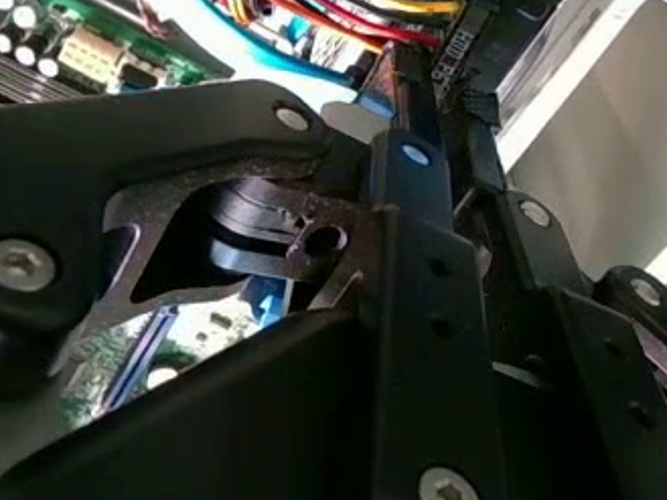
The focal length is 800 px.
range delta point [367, 114] minus point [43, 460] ... 72 millimetres
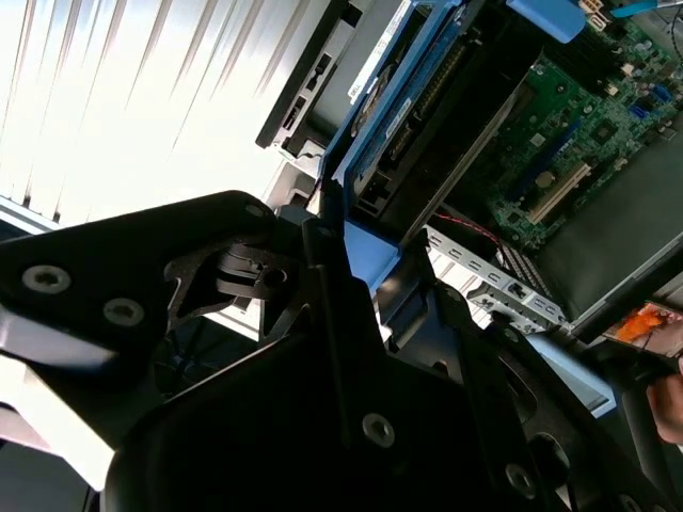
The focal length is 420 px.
range delta point [396, 319] minus point [245, 383] ... 63 millimetres
